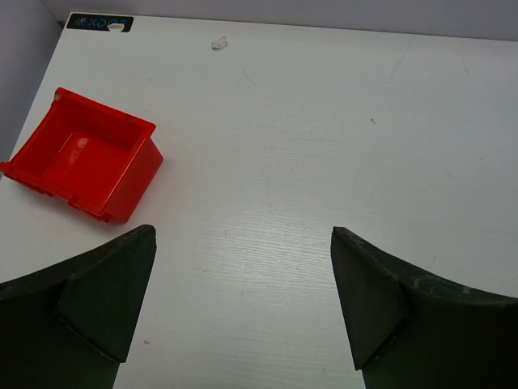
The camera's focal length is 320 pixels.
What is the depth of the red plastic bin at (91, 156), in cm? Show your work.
Physical size ≈ 16.3 cm
Opposite edges: (36, 130), (149, 182)
Size in pixels = √((149 - 36)² + (182 - 130)²) = 124 px
Distance = focal length × physical size / size in pixels = 320 × 16.3 / 124 = 42.1 cm
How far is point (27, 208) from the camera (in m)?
0.42
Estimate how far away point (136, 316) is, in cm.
12.7
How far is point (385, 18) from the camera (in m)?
0.48
